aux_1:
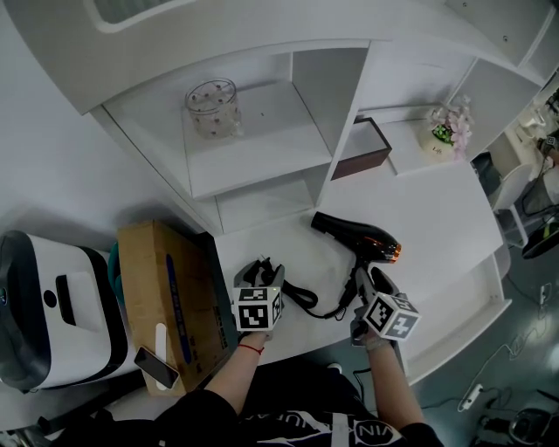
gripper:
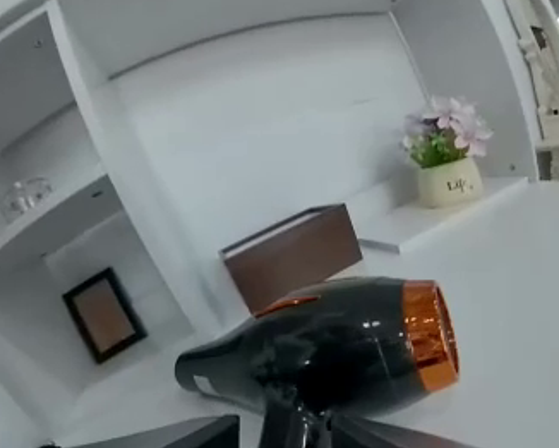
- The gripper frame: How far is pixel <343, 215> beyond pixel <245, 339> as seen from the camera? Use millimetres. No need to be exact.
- 243 millimeters
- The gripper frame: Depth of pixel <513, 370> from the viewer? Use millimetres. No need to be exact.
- 116 millimeters
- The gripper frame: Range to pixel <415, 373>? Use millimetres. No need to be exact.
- 93 millimeters
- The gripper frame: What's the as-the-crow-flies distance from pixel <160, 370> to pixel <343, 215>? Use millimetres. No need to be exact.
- 348 millimeters
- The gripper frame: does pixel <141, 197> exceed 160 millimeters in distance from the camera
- yep
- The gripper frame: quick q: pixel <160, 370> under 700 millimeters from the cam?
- yep
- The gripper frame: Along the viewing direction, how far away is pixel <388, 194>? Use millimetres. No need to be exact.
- 592 millimeters
